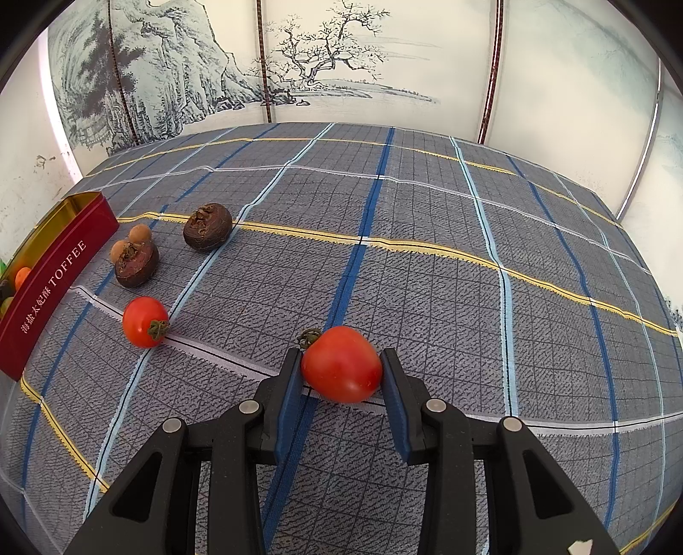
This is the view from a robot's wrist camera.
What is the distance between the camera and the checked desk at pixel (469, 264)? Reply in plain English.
Depth: 17.2 centimetres.
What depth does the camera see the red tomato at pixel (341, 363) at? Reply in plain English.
The depth is 10.0 centimetres.
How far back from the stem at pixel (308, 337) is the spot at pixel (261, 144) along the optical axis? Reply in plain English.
21.6 centimetres.
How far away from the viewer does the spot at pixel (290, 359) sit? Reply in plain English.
About 10.6 centimetres from the camera.
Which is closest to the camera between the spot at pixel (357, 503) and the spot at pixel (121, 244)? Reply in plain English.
The closer one is the spot at pixel (357, 503).
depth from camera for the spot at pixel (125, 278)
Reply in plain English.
The camera is 14.7 centimetres from the spot at pixel (125, 278).
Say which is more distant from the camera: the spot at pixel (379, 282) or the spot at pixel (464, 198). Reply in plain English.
The farther one is the spot at pixel (464, 198).
